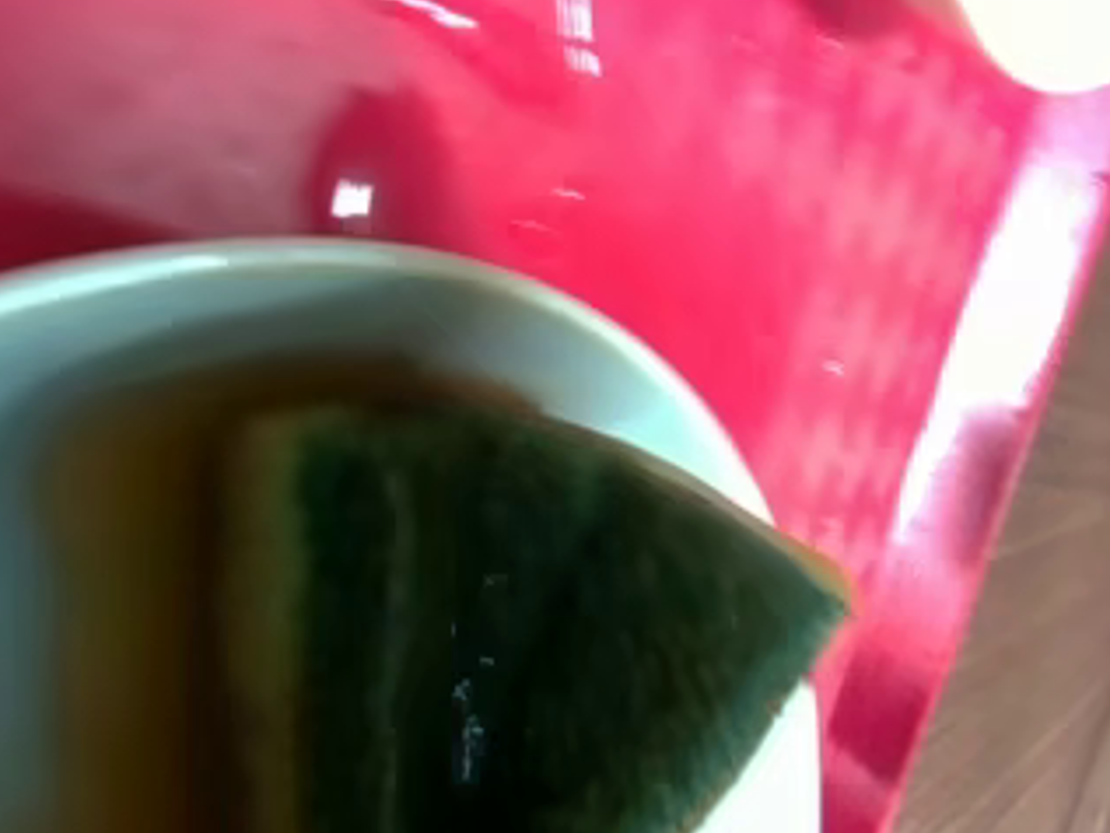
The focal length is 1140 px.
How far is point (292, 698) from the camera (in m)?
0.086
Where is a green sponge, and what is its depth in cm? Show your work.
Pixel: (523, 628)
Endpoints: (236, 724), (768, 724)
Size in pixels = 768 - 236 = 532 px
Physical size ≈ 4.5 cm
Depth = focal length * physical size / size in pixels = 1140 * 4.5 / 532 = 9.6 cm
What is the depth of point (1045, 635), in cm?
38.7
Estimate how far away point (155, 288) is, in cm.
7.7
